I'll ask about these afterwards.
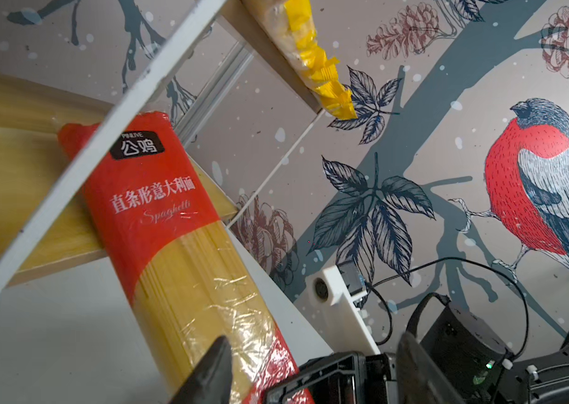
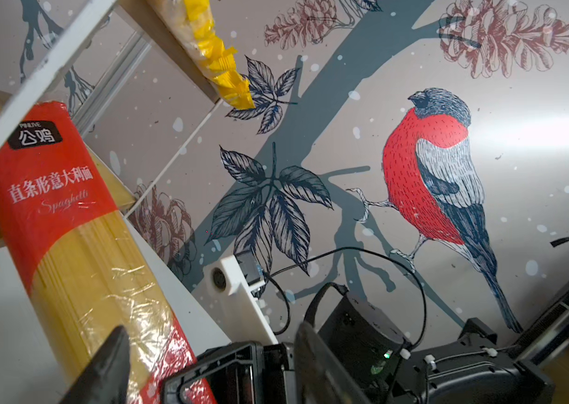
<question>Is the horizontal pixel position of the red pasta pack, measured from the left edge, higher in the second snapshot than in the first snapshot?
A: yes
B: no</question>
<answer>B</answer>
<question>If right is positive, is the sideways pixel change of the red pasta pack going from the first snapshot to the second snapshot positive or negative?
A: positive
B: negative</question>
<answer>B</answer>
